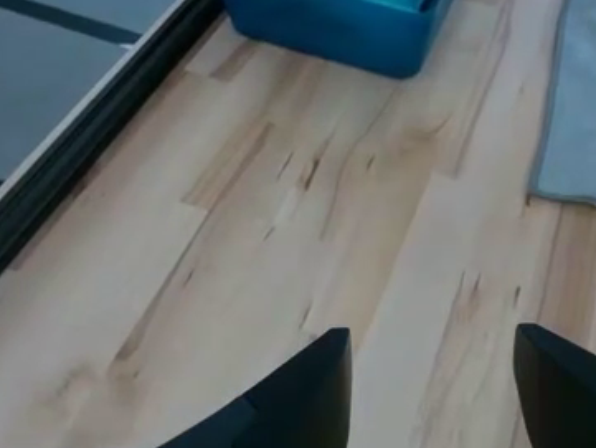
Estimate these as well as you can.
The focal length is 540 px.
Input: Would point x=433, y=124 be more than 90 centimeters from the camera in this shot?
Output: no
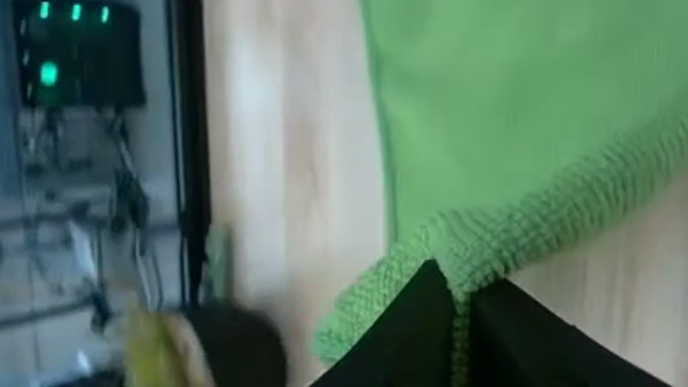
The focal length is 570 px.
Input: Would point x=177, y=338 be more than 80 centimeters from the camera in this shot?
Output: no
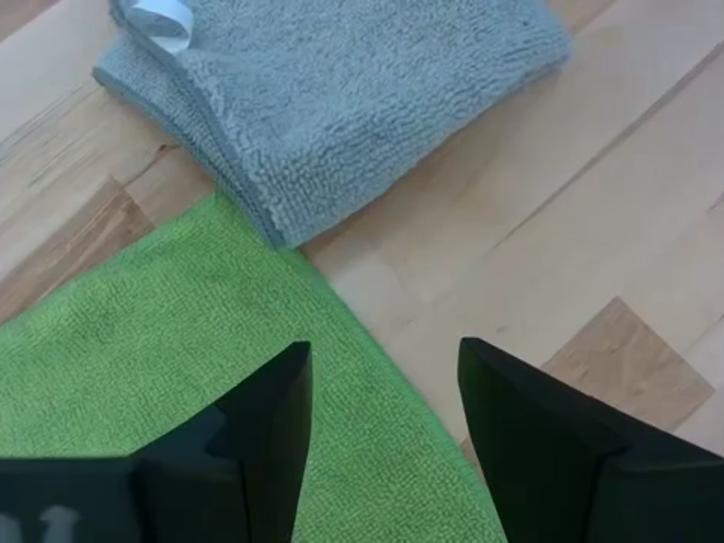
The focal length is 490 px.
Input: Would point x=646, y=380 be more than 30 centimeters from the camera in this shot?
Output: no
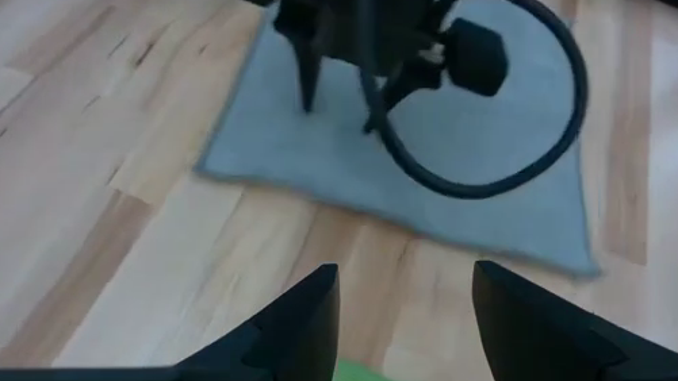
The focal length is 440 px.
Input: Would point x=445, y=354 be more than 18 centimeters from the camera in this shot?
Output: yes
